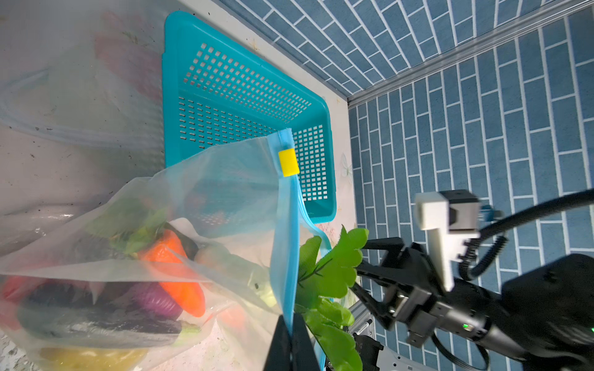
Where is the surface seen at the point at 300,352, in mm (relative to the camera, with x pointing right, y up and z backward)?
(4, -47, -70)

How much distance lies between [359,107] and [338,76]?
0.190 metres

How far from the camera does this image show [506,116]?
0.568 m

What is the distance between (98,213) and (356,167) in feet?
2.651

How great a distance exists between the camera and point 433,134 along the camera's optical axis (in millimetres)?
680

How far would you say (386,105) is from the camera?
0.777 metres

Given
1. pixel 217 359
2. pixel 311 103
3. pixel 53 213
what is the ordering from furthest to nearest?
1. pixel 311 103
2. pixel 217 359
3. pixel 53 213

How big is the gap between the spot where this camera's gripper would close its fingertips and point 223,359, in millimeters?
362

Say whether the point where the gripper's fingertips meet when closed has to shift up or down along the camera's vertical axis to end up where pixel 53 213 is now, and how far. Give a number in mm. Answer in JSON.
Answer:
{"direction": "up", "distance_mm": 40}

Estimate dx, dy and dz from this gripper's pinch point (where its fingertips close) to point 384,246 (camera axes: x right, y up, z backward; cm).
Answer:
(12.1, -0.1, -16.5)

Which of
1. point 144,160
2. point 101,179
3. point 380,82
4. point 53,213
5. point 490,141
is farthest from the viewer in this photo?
point 380,82

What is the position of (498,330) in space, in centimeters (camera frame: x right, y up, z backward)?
(20.0, -11.3, -19.7)

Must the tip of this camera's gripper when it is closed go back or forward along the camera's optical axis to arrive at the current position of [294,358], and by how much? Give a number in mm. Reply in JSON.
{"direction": "back", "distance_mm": 26}

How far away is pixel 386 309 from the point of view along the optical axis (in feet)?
0.699

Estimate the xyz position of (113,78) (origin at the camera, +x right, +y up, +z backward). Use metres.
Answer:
(-0.240, 0.160, -0.284)

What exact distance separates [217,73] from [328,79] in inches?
19.42

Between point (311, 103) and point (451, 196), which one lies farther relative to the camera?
point (311, 103)

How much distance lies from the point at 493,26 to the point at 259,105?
66.6 cm

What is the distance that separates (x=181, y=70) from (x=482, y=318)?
1.547 ft

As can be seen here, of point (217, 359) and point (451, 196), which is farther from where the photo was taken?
point (217, 359)

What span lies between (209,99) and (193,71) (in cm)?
5.9

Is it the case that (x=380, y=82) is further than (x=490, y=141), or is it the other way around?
(x=380, y=82)

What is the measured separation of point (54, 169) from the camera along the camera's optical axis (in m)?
0.240

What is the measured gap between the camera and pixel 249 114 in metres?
0.443

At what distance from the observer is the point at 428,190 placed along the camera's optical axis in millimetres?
697

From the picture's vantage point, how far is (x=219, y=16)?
416mm

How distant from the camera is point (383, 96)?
783mm
